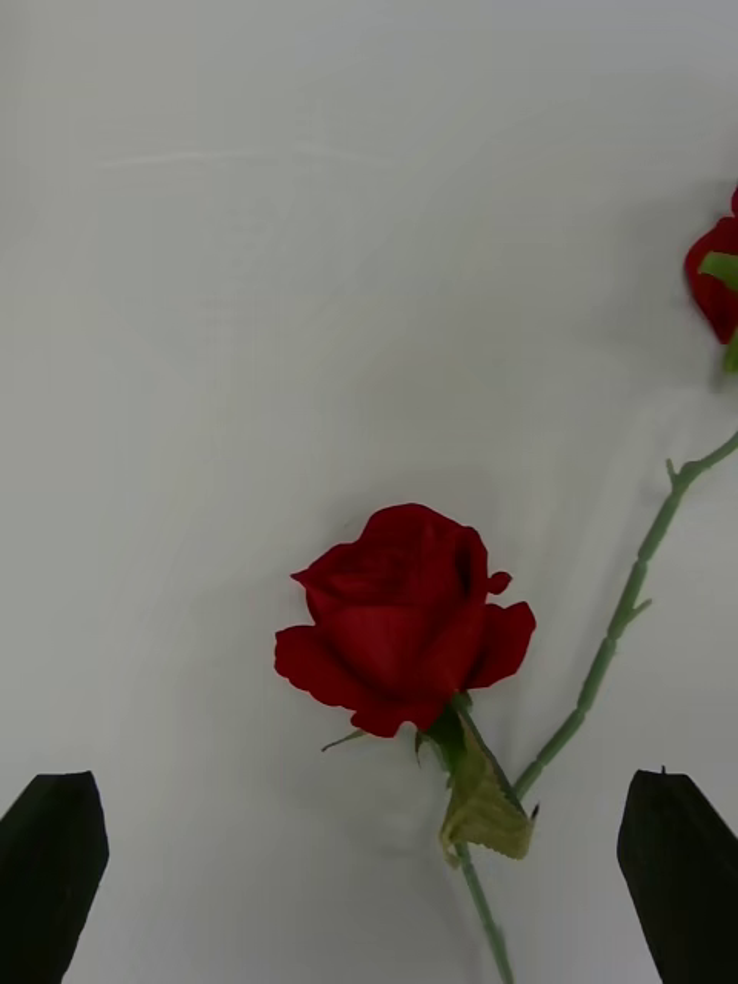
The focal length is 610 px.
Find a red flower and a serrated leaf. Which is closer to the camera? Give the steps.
Red flower: at (411, 612), depth ≈ 19.3 cm
Serrated leaf: at (483, 804), depth ≈ 22.4 cm
Compare the depths: 19.3 < 22.4
Closer: red flower
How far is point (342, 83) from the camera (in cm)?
23.4
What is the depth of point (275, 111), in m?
0.231
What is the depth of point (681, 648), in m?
0.276
